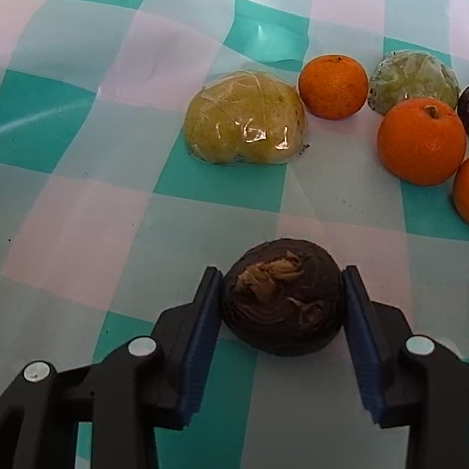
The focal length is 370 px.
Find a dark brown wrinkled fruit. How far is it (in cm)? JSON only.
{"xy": [282, 306], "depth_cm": 10.3}
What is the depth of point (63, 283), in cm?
12.1
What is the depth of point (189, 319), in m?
0.090
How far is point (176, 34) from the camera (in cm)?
18.9
